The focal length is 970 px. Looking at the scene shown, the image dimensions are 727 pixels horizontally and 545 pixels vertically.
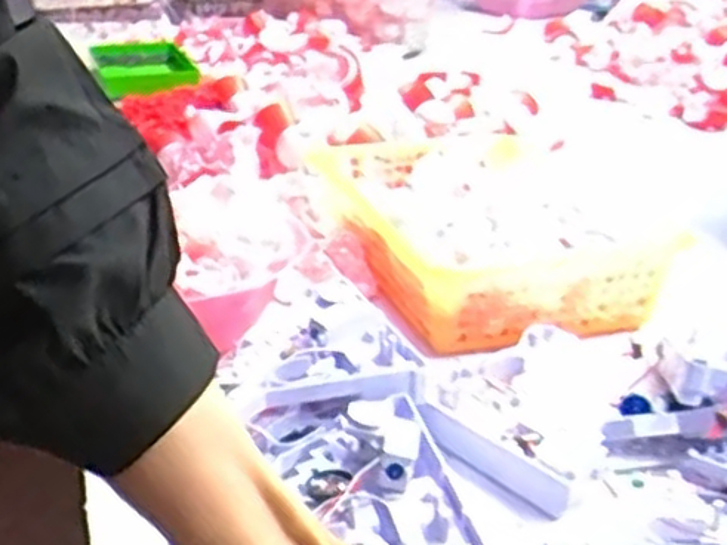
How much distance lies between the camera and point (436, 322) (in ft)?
2.374

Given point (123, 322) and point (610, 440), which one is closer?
point (123, 322)

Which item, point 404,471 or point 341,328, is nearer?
point 404,471

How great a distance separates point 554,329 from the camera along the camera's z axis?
2.394 ft

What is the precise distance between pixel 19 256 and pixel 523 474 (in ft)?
1.111

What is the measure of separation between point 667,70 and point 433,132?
0.706 metres

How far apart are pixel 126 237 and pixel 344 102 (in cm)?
81.4

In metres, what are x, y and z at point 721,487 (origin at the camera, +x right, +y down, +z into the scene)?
(0.198, 0.120, 0.552)

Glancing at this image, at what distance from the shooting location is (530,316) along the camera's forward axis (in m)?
0.739

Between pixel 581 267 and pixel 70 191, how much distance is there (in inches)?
19.29

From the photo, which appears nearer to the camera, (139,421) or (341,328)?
(139,421)

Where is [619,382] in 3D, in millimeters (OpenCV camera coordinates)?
(171, 74, 663)

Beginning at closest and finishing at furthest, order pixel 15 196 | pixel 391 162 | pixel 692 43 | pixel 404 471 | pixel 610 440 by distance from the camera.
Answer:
pixel 15 196
pixel 404 471
pixel 610 440
pixel 391 162
pixel 692 43

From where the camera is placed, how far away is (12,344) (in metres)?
0.336

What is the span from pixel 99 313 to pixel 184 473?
0.216ft

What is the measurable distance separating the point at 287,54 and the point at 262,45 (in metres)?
0.054

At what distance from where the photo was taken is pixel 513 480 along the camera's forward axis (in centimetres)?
57.4

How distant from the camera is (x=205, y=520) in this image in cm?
35.0

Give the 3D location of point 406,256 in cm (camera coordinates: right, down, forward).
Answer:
(3.2, -1.2, 73.2)

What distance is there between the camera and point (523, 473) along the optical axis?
0.568 meters

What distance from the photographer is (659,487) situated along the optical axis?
56.9 cm

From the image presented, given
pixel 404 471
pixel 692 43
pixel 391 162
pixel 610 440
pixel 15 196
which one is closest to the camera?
pixel 15 196

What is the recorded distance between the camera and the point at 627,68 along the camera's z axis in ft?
5.388
